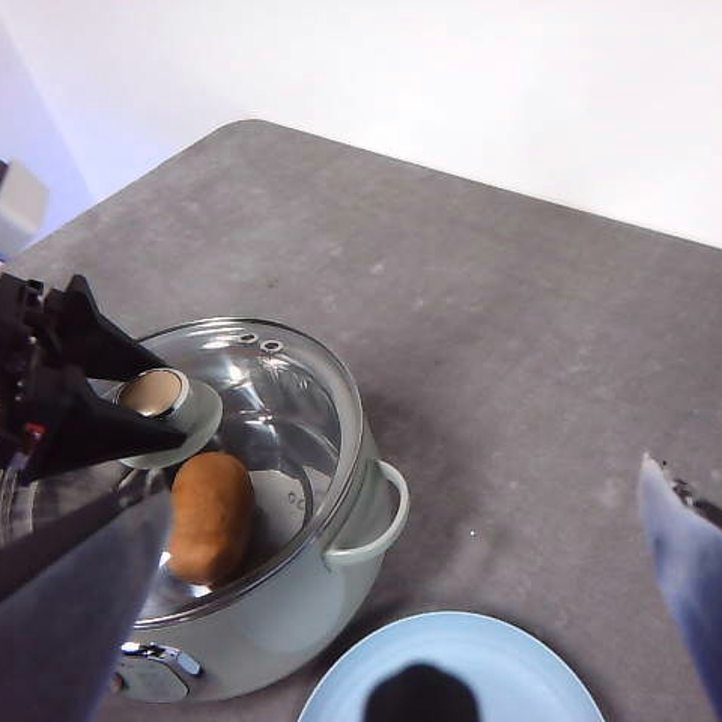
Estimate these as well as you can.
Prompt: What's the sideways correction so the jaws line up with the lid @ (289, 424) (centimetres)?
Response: 9.5 to the left

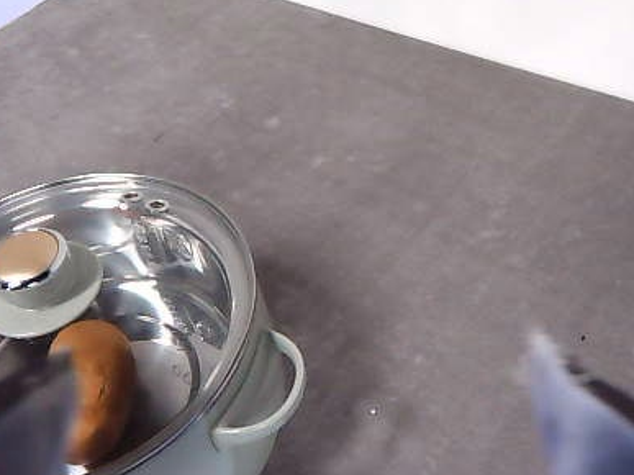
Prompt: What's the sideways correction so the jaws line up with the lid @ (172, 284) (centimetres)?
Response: 9.7 to the left

